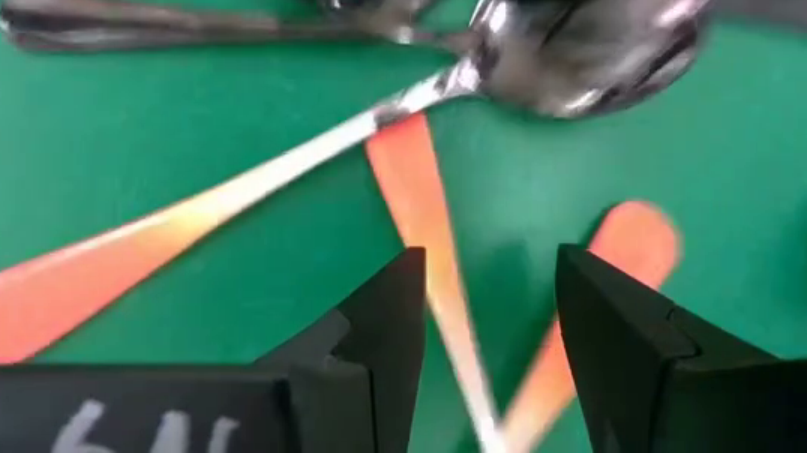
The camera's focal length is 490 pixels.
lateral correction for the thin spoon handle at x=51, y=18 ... left
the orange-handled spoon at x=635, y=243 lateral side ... right
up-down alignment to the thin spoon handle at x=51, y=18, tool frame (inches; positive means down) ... -2
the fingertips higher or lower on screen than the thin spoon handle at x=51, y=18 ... lower
